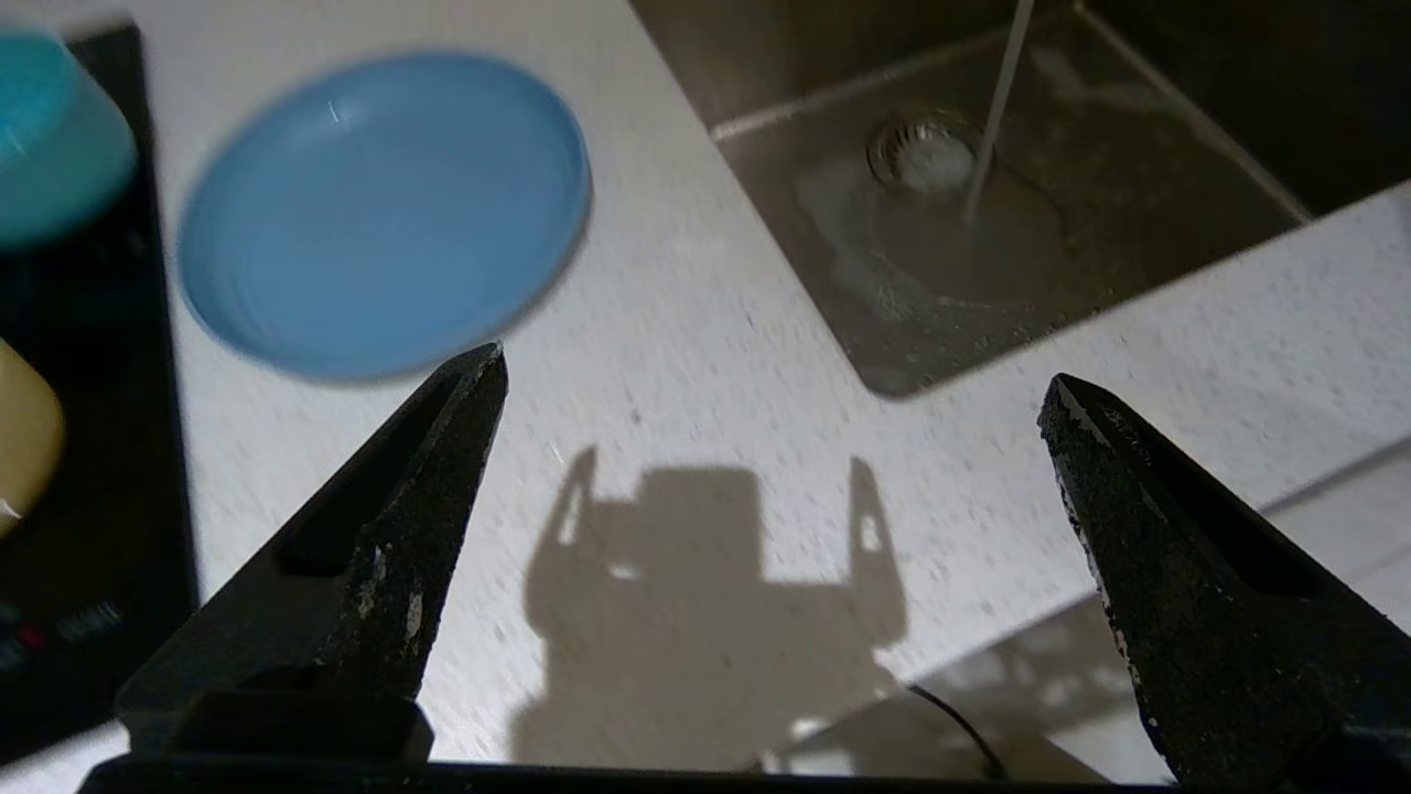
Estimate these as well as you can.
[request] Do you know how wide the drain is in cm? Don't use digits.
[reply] ten centimetres
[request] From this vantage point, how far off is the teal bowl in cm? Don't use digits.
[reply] thirty-four centimetres
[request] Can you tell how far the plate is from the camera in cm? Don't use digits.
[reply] thirty-seven centimetres
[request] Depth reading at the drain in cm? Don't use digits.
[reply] sixty-nine centimetres
